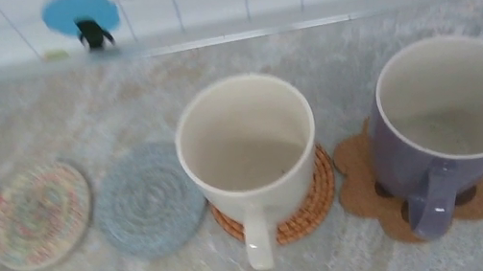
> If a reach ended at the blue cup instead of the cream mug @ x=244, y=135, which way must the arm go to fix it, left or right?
Left.
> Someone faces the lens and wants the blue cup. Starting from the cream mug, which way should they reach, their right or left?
Left.
